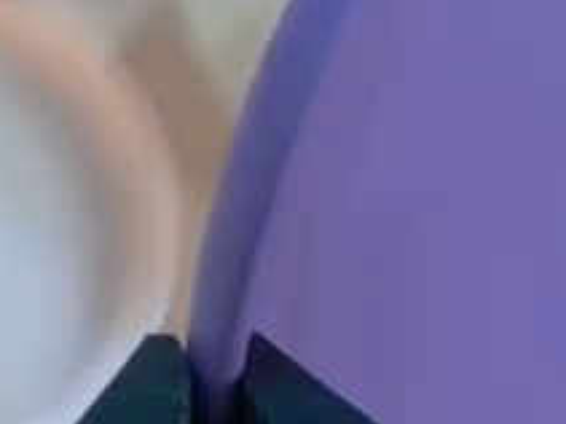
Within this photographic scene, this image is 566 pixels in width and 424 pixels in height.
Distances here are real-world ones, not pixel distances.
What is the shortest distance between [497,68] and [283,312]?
54 millimetres

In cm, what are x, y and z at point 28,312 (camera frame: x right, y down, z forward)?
(-9.1, 3.6, 30.1)

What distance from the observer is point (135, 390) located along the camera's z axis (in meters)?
0.085

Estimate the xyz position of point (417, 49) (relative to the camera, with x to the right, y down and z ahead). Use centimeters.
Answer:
(1.9, -2.4, 13.6)

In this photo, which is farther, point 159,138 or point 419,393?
point 159,138

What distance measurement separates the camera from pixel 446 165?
14.8 centimetres

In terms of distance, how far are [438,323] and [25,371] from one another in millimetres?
188

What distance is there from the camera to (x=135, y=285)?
31.0cm

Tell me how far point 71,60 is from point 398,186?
197 millimetres

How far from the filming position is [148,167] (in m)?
0.315

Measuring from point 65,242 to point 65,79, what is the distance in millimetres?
59

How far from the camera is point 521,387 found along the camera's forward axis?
0.587 ft

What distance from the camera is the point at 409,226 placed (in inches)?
5.77

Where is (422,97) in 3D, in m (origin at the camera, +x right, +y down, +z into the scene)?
(0.021, -0.017, 0.140)

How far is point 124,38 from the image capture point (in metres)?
0.315

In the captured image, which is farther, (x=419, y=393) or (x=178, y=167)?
(x=178, y=167)

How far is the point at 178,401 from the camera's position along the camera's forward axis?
0.275 ft

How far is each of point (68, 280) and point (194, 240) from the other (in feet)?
0.160

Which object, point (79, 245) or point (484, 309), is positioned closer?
point (484, 309)

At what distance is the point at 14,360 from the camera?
29.9 centimetres

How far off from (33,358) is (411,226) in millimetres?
195
